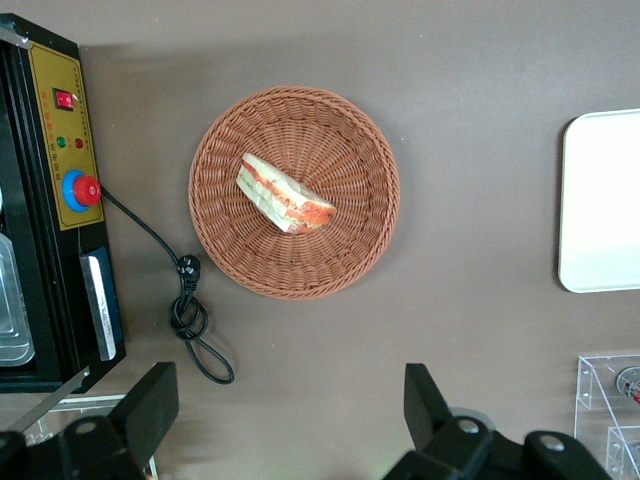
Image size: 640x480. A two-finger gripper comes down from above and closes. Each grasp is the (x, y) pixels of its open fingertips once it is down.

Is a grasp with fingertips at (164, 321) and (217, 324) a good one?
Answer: Yes

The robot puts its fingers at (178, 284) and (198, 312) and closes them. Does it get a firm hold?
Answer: No

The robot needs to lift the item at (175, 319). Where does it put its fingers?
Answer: [[167, 306], [211, 303]]

